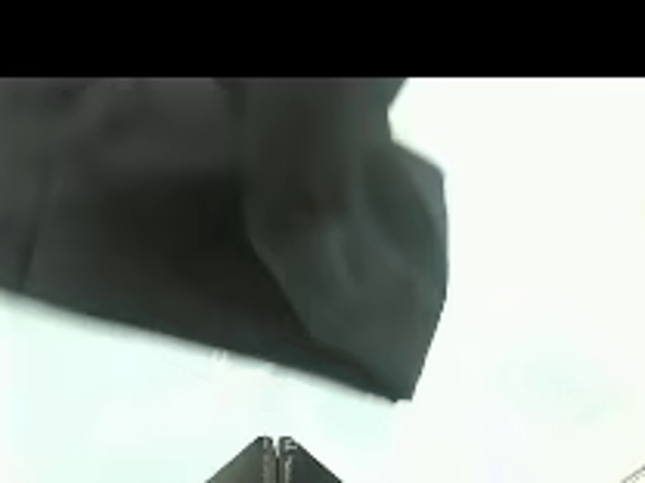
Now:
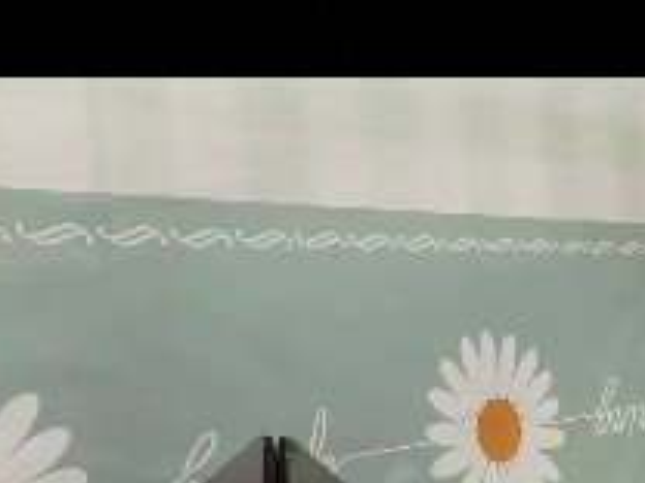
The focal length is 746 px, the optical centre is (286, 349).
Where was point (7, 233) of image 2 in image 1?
out of view
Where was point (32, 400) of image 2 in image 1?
out of view
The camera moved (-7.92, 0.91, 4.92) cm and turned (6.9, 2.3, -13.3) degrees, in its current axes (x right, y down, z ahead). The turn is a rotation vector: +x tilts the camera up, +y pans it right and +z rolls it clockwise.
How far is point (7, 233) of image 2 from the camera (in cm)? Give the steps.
In image 1: out of view, so can't triangulate
Depth by eye ≈ 30.5 cm
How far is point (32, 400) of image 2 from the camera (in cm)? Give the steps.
In image 1: out of view, so can't triangulate
Depth by eye ≈ 30.2 cm
